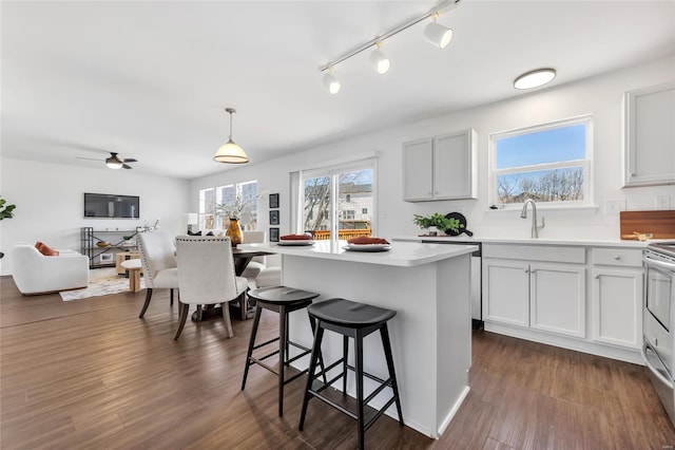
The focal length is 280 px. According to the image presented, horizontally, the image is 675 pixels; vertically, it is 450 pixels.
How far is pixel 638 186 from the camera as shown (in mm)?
2393

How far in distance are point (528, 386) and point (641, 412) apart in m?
0.52

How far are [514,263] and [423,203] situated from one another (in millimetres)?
1407

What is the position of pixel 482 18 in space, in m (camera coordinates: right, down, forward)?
(0.97, -1.38, 1.89)

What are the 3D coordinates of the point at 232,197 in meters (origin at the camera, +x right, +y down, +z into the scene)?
(-2.62, -0.70, 7.04)

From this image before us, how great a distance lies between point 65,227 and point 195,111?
5797 mm

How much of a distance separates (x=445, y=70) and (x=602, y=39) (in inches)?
42.8

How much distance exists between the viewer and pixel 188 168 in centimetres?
679

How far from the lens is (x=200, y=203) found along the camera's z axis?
812 centimetres

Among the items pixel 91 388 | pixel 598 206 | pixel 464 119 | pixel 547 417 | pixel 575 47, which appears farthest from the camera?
pixel 464 119

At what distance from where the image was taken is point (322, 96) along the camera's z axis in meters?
3.07

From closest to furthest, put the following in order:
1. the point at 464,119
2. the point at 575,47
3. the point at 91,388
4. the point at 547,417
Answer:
the point at 547,417 → the point at 91,388 → the point at 575,47 → the point at 464,119

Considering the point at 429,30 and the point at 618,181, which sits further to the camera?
the point at 618,181

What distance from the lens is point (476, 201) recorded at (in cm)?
334

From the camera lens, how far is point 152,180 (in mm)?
7785

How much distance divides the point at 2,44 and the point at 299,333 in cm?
312

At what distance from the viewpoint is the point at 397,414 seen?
1544 millimetres

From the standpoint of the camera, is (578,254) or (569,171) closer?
(578,254)

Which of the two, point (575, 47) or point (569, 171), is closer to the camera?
point (575, 47)

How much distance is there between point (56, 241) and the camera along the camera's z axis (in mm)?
6488

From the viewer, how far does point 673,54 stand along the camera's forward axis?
2.29m

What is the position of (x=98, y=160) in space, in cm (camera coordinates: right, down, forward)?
(-501, -136, 592)

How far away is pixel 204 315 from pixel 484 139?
3.84 m
